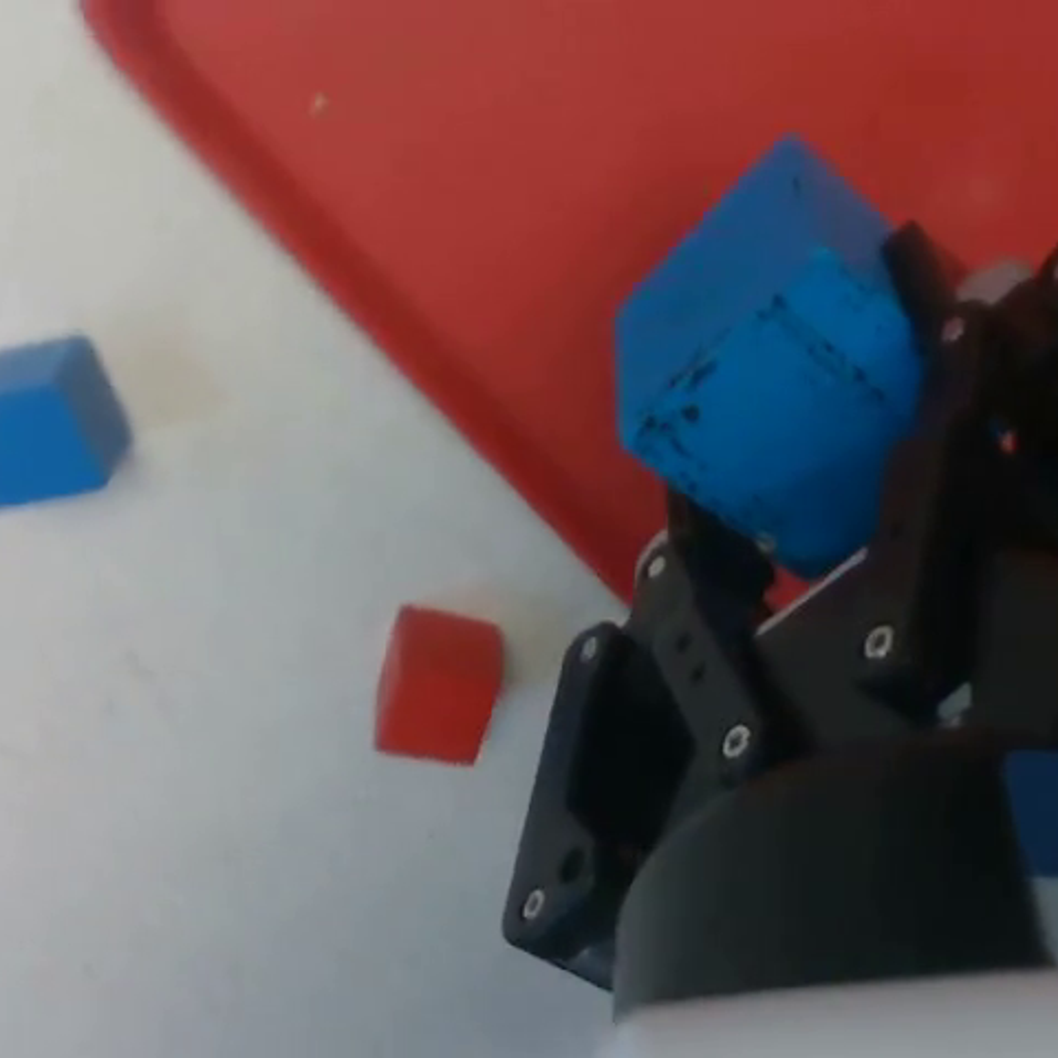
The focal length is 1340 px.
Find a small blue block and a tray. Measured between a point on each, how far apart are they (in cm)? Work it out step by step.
Small blue block: pixel (31, 417), depth ~ 30.5 cm
Tray: pixel (472, 166), depth ~ 31.4 cm
Gap in the image plane ~ 11.5 cm
Depth gap = 31.4 - 30.5 = 0.9 cm
Straight-line distance = sqrt(gap in the image plane**2 + depth gap**2) = sqrt(11.5**2 + 0.9**2) = 11.5 cm
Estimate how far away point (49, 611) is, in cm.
36.5
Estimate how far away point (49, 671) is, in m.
0.374
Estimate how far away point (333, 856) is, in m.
0.420
